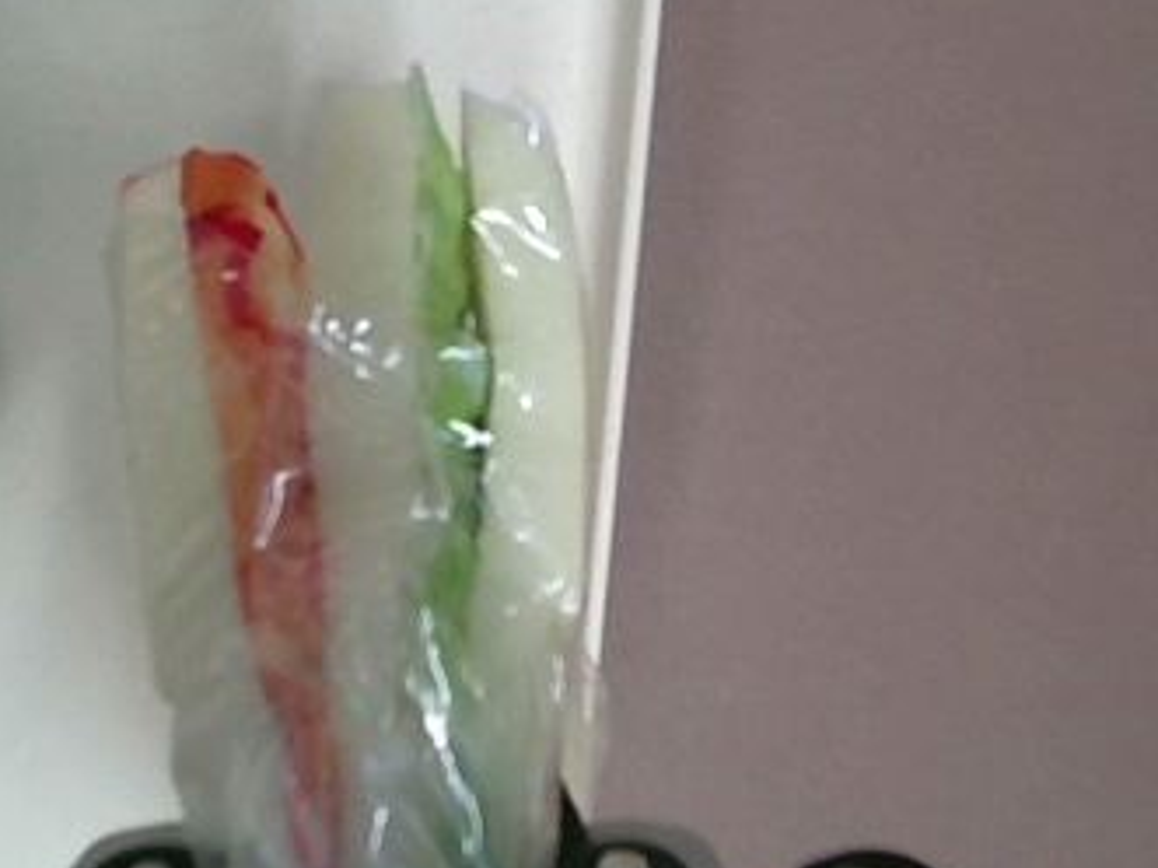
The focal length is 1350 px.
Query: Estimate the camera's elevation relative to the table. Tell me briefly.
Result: It's 23.5 cm up.
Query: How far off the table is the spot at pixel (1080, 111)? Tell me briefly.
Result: It's 0.0 cm up.
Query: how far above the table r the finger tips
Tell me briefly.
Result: The tips are 8.5 cm up.
